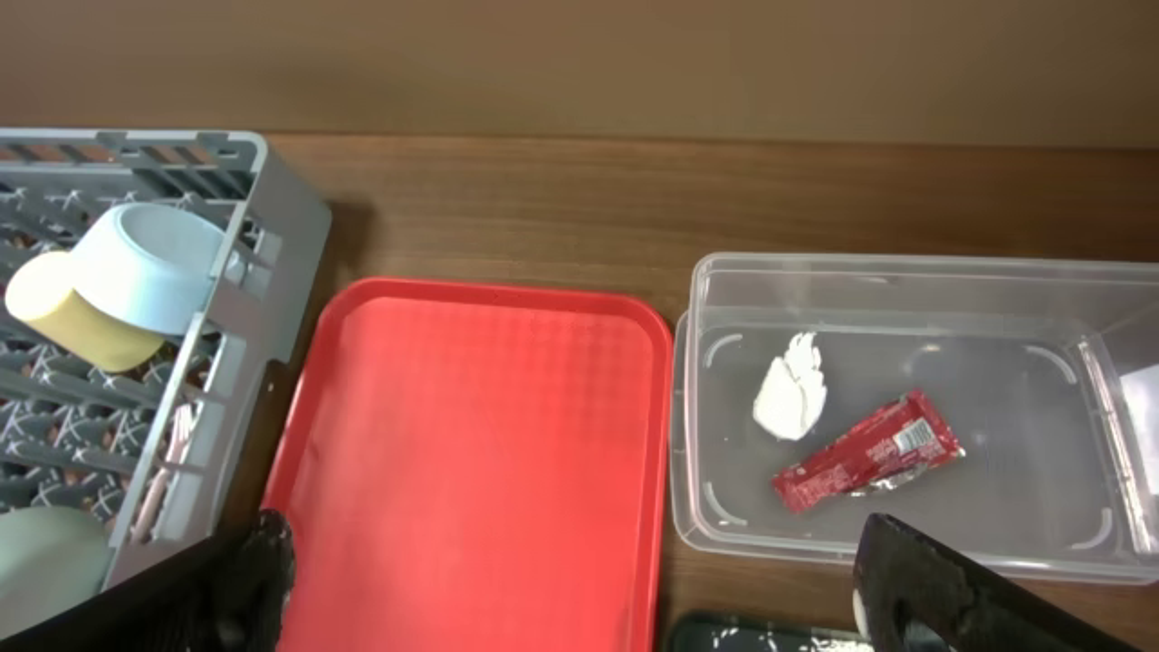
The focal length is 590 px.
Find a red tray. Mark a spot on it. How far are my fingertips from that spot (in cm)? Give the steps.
Where the fingertips would meet: pixel (572, 539), depth ~ 9.5 cm
Red tray: pixel (464, 488), depth ~ 44.8 cm
Forward = object depth - fingertip depth = 44.8 - 9.5 = 35.3 cm
Right of the fingertips ~ -8.3 cm
Down from the fingertips ~ 9.0 cm
Total distance = sqrt(forward**2 + right**2 + down**2) = sqrt(35.3**2 + (-8.3)**2 + 9.0**2) = 37.4 cm
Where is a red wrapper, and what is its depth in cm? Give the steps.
Location: (902, 441)
Edge pixels: (788, 505), (942, 419)
Apparent size = sqrt((942 - 788)**2 + (505 - 419)**2) = 176 px
Real size ~ 13.0 cm
Depth = focal length * real size / apparent size = 590 * 13.0 / 176 = 43.6 cm
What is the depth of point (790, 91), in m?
0.494
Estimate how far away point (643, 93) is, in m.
0.516
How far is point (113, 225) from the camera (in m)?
0.416
